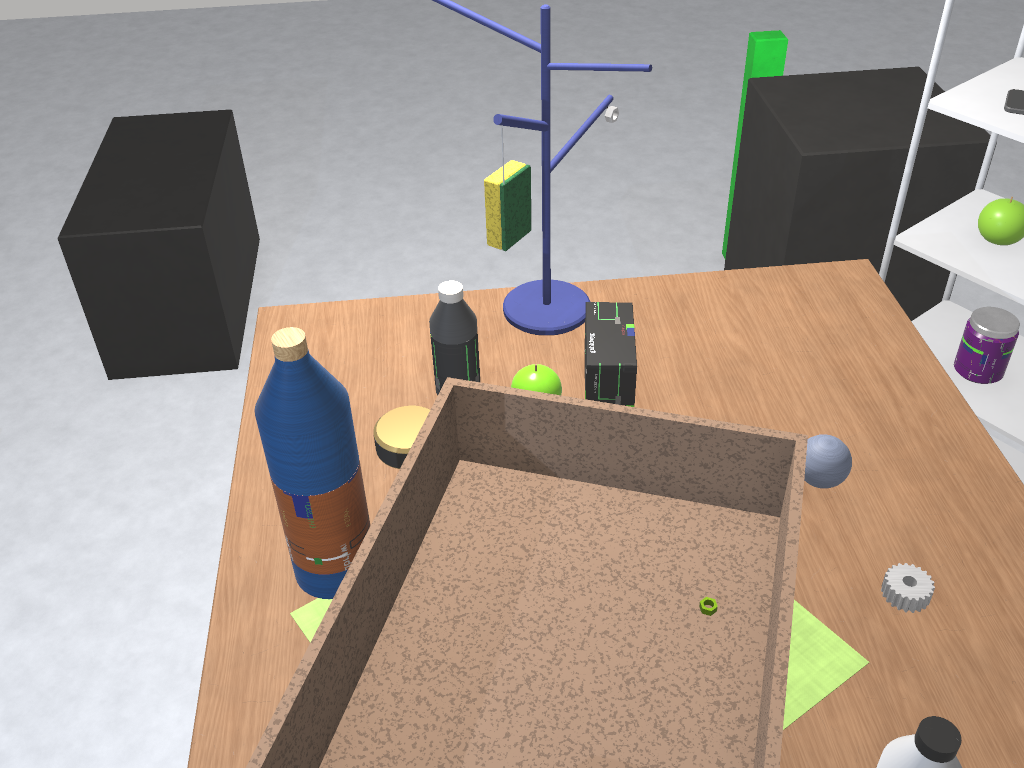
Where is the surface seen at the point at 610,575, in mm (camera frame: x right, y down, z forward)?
(105, 203, 1081)

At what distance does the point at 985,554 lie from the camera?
3.589 feet

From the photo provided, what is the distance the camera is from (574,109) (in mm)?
3968

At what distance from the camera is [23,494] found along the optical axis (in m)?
2.415

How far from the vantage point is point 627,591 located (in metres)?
1.064

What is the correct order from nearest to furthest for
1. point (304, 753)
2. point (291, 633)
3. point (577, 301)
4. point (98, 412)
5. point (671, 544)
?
1. point (304, 753)
2. point (291, 633)
3. point (671, 544)
4. point (577, 301)
5. point (98, 412)

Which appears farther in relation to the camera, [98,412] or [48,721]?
[98,412]

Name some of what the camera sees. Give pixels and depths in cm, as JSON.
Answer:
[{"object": "bottle", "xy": [312, 464], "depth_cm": 94.5}, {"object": "sponge", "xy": [508, 205], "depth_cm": 127.1}]

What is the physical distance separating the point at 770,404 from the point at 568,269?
1.853 m

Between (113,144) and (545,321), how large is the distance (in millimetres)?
1913

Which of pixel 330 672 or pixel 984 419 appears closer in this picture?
pixel 330 672

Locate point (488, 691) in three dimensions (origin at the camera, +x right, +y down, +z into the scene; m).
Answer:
(-0.023, 0.295, 0.976)

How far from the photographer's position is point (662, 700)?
963mm

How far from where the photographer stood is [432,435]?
109.9cm

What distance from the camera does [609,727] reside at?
94.3cm

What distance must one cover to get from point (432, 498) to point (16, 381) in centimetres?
204.2

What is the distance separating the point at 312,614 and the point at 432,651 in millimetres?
137

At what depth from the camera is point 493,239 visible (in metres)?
1.304
